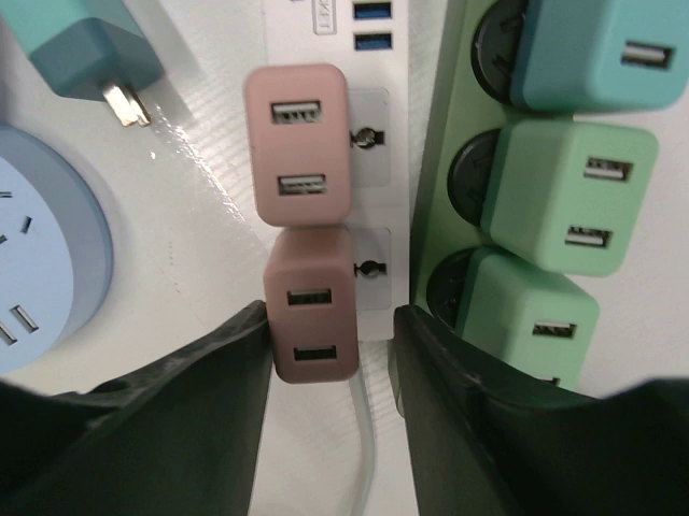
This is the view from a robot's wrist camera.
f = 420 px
The camera is separated from the teal plug at (87, 45) by 5 in.
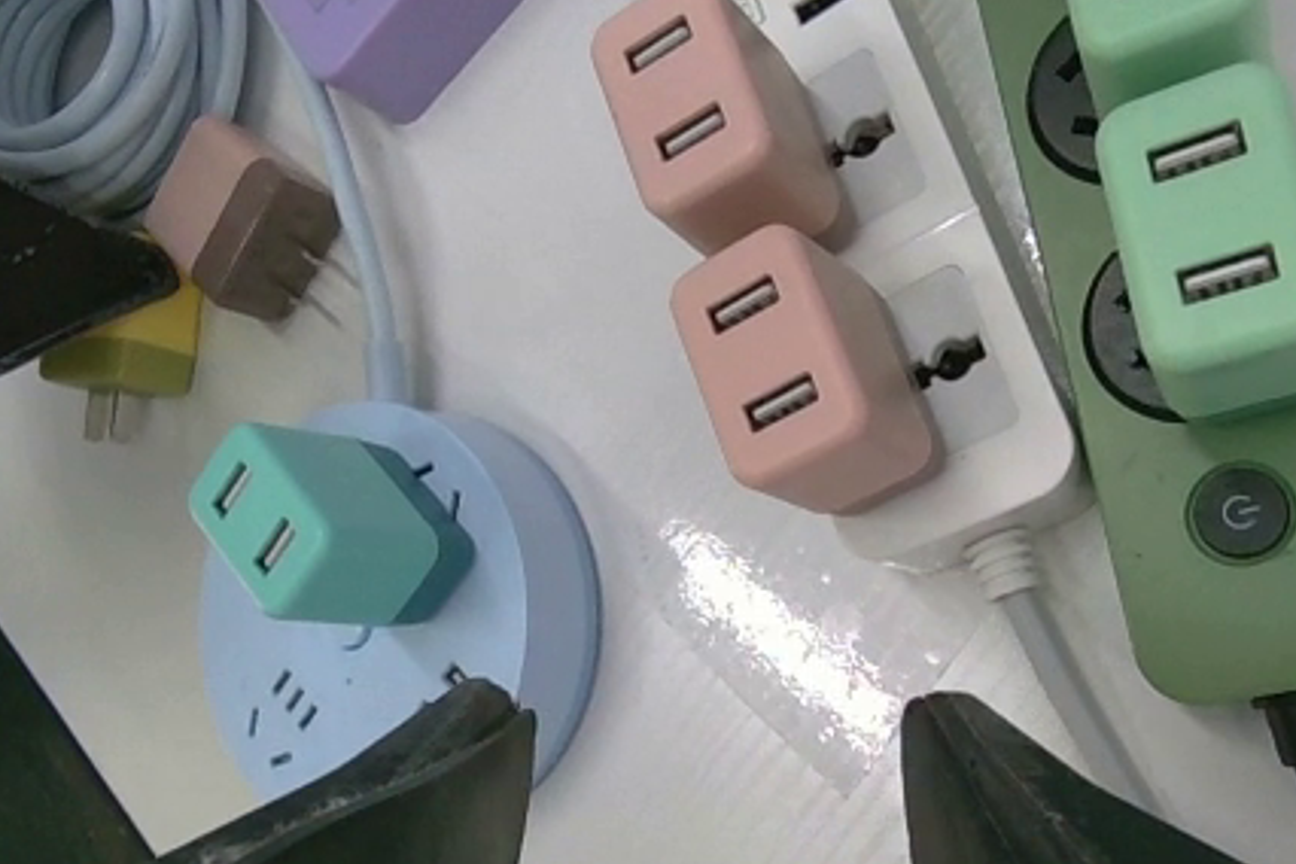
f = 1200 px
The camera is separated from the teal plug at (324, 521) by 9 in.
